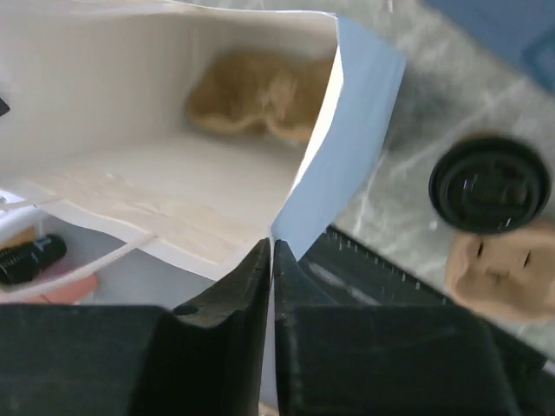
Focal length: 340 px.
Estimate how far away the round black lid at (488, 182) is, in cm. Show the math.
Actual size ~ 7.9 cm
Edge pixels: (477, 139), (502, 232)
Apparent size = sqrt((502 - 477)**2 + (232 - 139)**2) = 96 px
Depth = focal length * actual size / apparent size = 340 * 7.9 / 96 = 28.0 cm
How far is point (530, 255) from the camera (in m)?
0.349
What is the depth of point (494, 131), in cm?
34.1
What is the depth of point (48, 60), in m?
0.243
